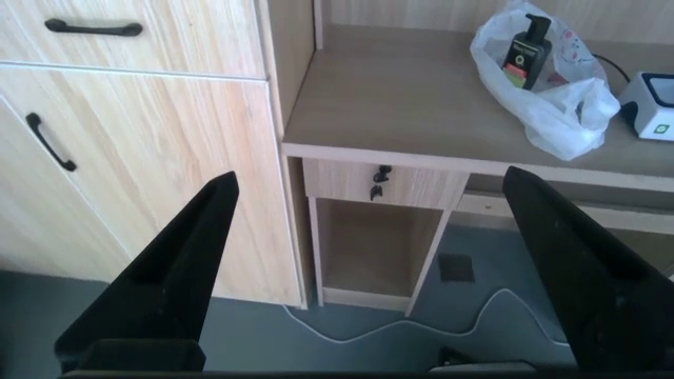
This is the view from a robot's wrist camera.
**What is the depth value of the bag seen at (559,100) in m?**
0.518

**Tell me the distance from the viewpoint to the point at (652,37). [m]**
0.785

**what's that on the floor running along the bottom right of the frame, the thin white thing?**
a white cable

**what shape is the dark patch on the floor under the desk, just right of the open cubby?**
It looks roughly square.

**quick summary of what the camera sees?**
A view between two black gripper fingers of light wood cabinets and a desk, with a white plastic bag holding a dark pump bottle on top and a white cable on the floor.

